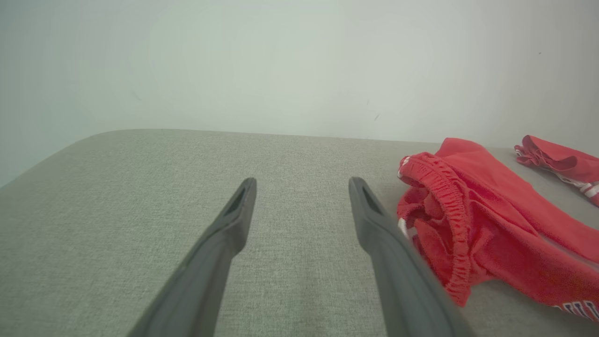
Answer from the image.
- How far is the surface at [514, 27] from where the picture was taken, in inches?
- Its depth is about 19 in.
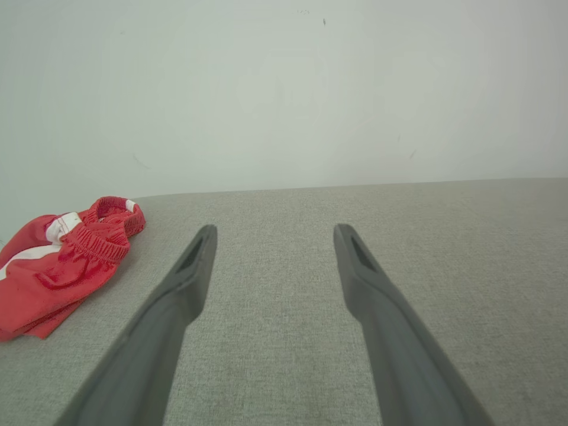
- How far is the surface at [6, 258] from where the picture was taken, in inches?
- Its depth is about 11 in.
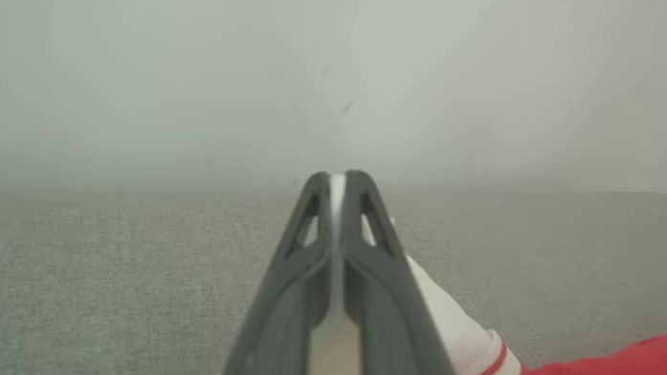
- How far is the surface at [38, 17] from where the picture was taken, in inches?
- Its depth is about 13 in.
